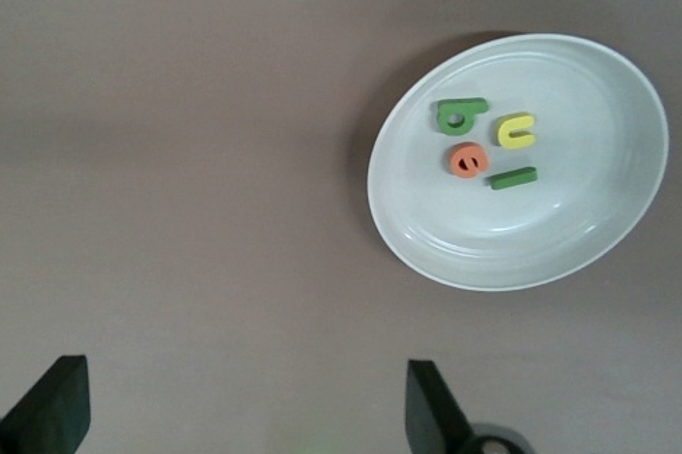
**Does the beige plate @ (x=592, y=241) lie left or right of the jaws?
[a] left [b] right**
b

**Would the gripper still be short of the beige plate @ (x=592, y=241) after advancing 500 millimeters in the direction it points?
[a] No [b] Yes**
a

